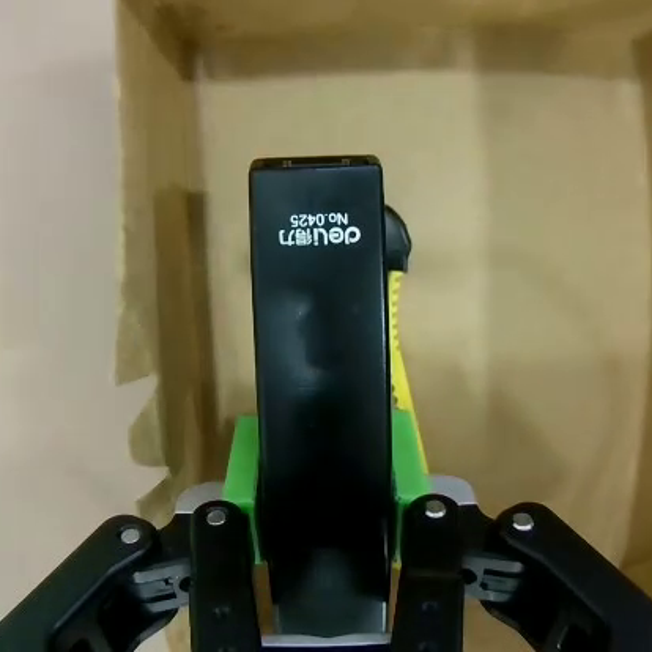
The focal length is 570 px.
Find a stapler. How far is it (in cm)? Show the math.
Pixel: (317, 370)
Edge pixels: (258, 397), (390, 394)
Span in the image = √((390 − 258)² + (397 − 394)²) = 132 px
Actual span ≈ 2.6 cm
Depth = focal length × actual span ÷ span in the image = 570 × 2.6 ÷ 132 = 11.2 cm
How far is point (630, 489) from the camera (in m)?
0.215
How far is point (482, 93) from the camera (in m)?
0.199
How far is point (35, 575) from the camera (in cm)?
21.9
